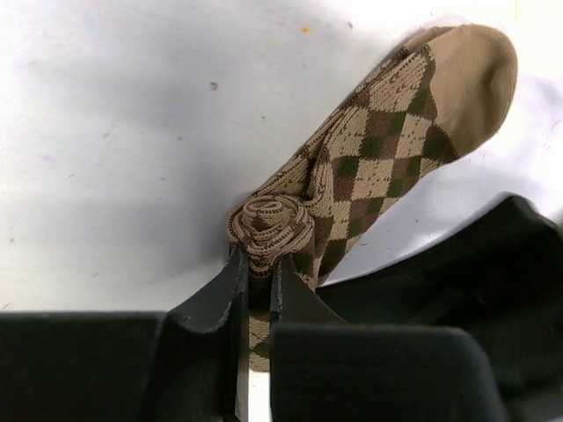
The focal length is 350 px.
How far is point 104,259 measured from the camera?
139mm

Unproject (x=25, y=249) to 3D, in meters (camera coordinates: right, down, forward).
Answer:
(-0.091, 0.013, 0.122)

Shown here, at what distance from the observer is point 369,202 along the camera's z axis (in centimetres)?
18.6

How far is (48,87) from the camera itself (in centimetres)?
10.3

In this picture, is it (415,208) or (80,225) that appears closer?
(80,225)

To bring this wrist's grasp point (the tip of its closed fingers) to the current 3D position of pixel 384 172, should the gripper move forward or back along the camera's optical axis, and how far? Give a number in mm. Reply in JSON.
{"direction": "forward", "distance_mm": 32}

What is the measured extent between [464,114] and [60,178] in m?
0.195

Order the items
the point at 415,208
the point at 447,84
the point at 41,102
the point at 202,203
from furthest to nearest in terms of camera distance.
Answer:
the point at 415,208 > the point at 447,84 > the point at 202,203 > the point at 41,102

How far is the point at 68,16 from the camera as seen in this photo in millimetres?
98

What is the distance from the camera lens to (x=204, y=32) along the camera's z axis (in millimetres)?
118

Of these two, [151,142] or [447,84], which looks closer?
[151,142]

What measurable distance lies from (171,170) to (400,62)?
0.371ft

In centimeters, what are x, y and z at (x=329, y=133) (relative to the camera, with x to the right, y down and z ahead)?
(2.2, -3.7, 15.7)

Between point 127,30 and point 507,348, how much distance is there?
0.170 meters

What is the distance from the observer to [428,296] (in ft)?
0.573

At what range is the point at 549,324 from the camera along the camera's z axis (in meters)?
0.124

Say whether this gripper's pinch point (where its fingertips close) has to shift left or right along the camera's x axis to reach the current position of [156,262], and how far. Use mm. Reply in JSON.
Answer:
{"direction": "left", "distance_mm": 49}

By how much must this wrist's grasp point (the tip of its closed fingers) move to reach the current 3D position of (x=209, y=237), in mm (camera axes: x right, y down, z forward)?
(-27, -6, 11)

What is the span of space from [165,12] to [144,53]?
0.014m

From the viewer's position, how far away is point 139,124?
0.121 m

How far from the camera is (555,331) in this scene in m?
0.122

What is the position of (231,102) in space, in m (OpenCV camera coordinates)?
(-0.019, -0.044, 0.135)

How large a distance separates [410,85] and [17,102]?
0.156 metres

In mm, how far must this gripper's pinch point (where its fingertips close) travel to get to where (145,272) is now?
54

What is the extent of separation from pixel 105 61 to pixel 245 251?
79 mm

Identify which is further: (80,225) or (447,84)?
(447,84)

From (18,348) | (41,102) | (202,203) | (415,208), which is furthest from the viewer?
(415,208)
